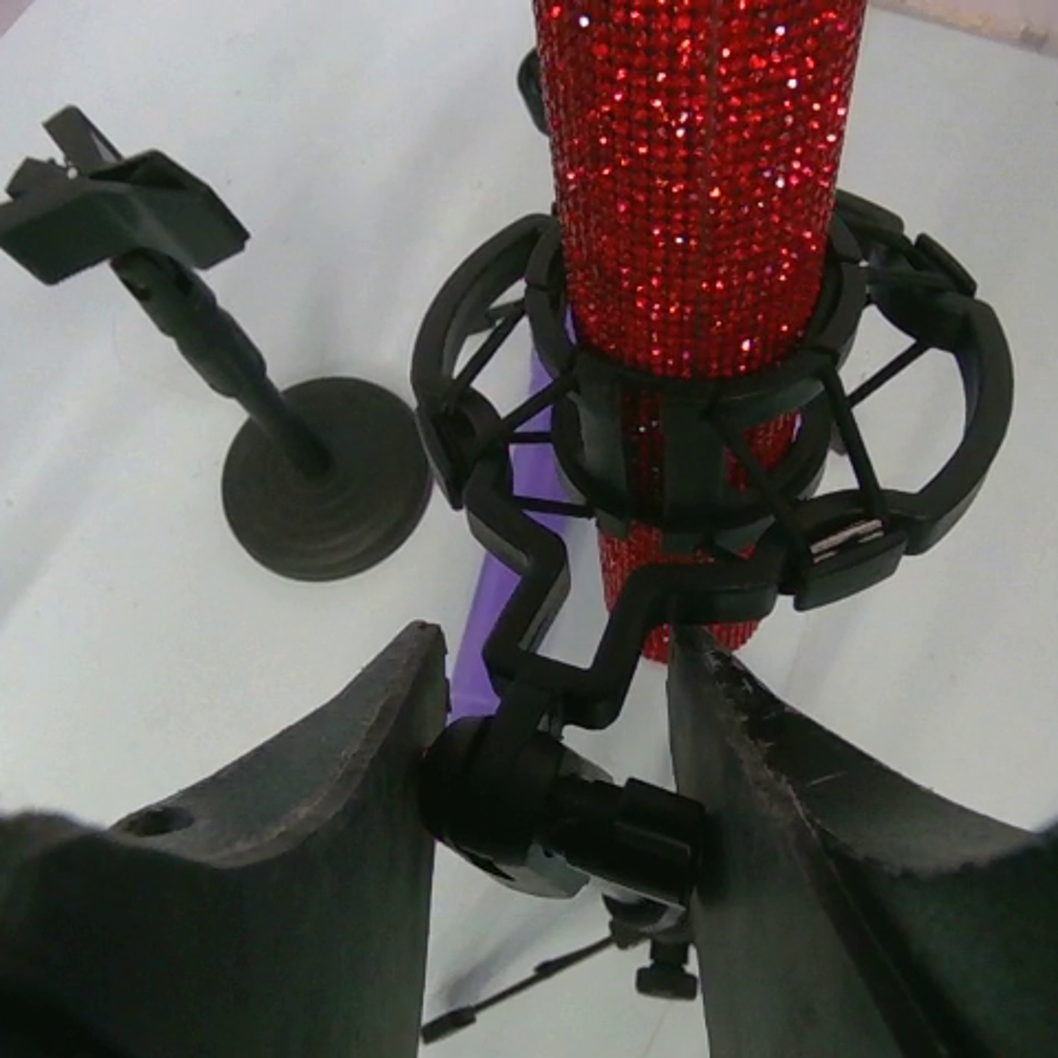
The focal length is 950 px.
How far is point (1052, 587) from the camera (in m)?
0.425
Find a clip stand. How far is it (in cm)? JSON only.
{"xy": [325, 463], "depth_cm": 46.9}
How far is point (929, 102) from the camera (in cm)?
52.9
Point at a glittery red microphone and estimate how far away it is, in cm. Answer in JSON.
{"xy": [695, 87], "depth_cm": 10.7}
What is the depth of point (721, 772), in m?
0.097
